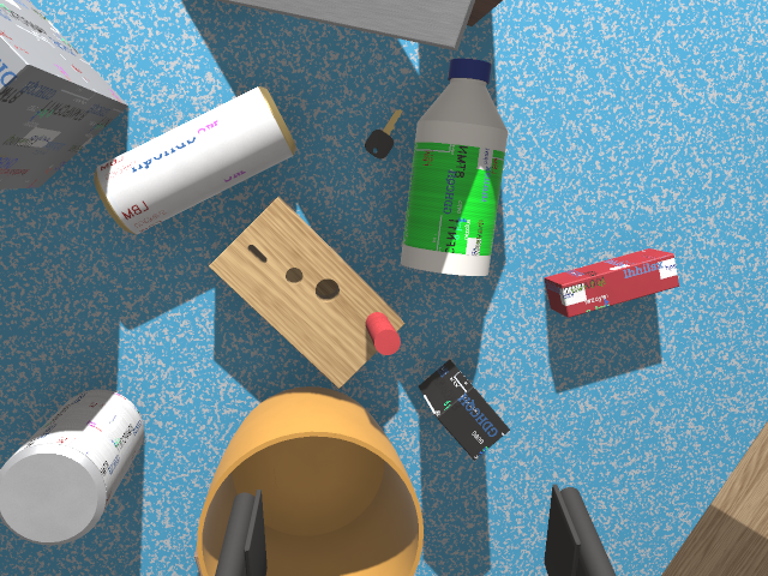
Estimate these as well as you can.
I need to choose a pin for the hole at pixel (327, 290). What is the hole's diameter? 0.017 m
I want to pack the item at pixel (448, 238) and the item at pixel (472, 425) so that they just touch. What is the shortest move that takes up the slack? 0.076 m
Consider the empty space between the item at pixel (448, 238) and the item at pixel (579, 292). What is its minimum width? 0.057 m
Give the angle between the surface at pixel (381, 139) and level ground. 1°
